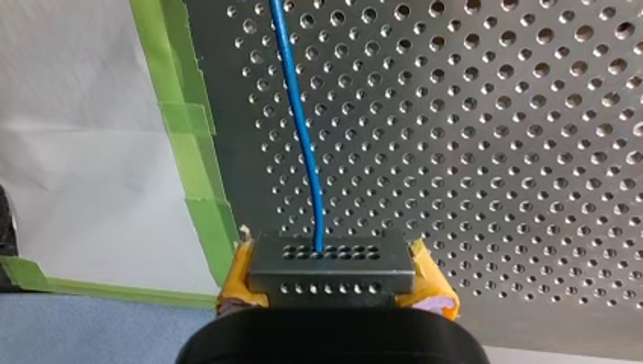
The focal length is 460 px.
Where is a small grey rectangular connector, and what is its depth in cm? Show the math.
Location: (355, 275)
Edge pixels: (249, 271), (412, 267)
Apparent size = √((412 - 249)² + (271 - 267)²) = 163 px
Actual size ≈ 4.1 cm
Distance = focal length · actual size / apparent size = 460 · 4.1 / 163 = 11.6 cm
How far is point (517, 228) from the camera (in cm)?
34.2
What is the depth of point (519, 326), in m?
0.398
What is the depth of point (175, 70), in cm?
33.6
